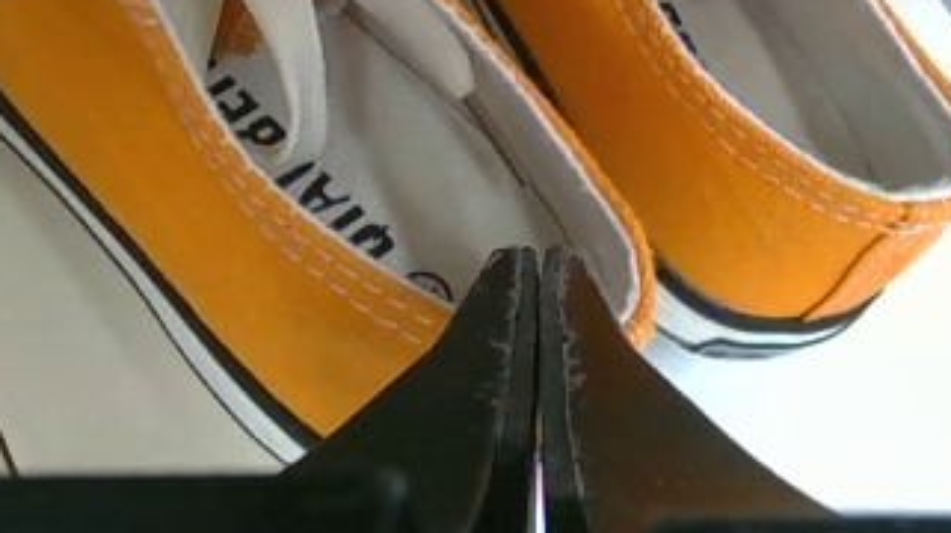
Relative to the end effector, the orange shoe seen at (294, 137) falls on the left.
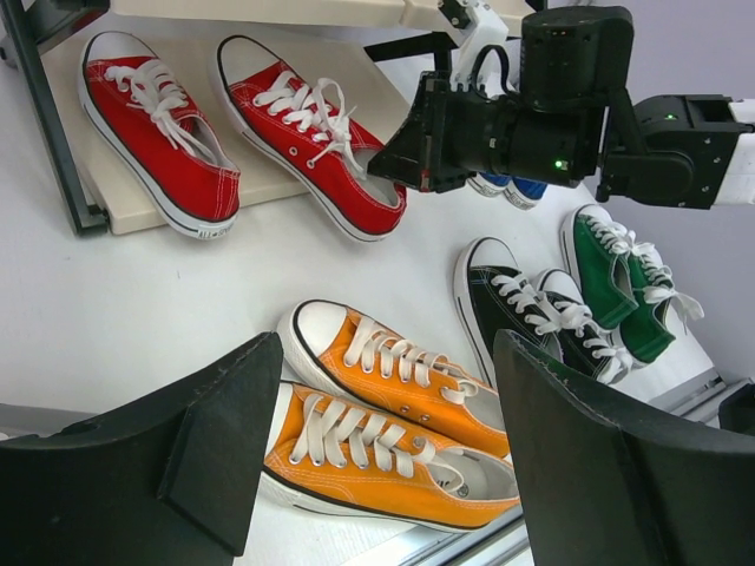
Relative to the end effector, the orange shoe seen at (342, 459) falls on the left.
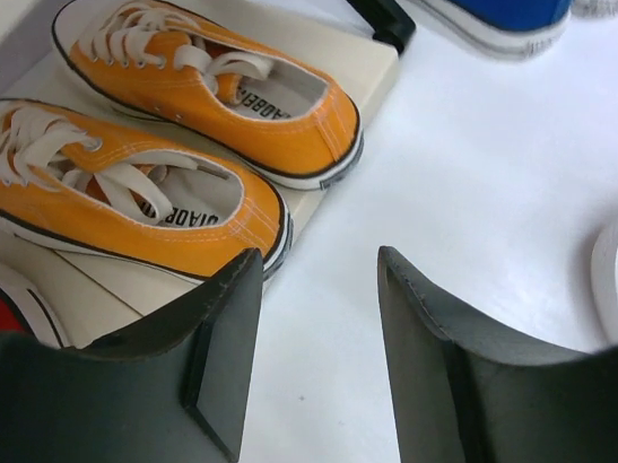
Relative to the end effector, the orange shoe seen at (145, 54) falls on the left.
